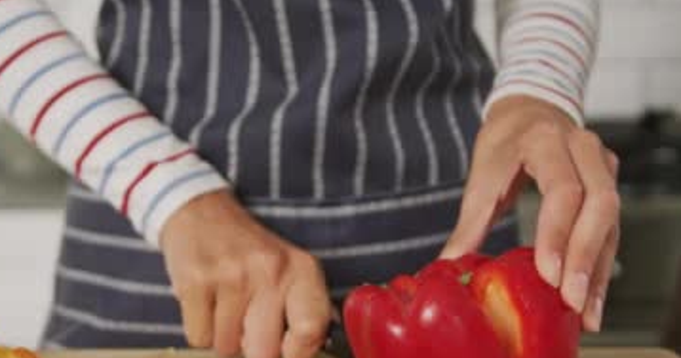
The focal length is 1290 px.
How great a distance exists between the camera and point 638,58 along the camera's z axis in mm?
2276

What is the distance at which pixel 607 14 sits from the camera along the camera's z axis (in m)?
2.26

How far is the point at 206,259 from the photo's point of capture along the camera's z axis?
2.51 ft

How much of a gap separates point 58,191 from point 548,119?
1.20 m

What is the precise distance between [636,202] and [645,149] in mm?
121

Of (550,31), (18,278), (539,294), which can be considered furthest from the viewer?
(18,278)

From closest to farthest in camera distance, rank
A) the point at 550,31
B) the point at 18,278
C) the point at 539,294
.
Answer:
the point at 539,294 < the point at 550,31 < the point at 18,278

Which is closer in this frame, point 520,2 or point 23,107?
point 23,107

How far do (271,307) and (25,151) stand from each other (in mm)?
1328

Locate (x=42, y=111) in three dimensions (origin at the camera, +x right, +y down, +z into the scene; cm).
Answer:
(-19, -4, 81)

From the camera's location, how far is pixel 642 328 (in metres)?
1.77

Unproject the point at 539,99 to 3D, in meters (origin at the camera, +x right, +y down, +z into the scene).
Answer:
(0.13, -0.05, 0.85)

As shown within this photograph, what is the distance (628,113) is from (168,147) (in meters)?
1.59

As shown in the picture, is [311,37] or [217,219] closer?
[217,219]

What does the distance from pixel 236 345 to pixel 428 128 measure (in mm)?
256

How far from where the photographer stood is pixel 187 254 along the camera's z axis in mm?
769

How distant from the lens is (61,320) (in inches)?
38.7

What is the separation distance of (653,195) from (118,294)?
3.51 feet

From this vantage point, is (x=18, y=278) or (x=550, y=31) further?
(x=18, y=278)

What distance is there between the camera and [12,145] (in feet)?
6.62

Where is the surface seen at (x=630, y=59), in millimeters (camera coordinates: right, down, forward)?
(508, -208, 2274)

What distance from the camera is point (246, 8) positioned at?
0.93 m

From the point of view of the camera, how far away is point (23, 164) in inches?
78.7
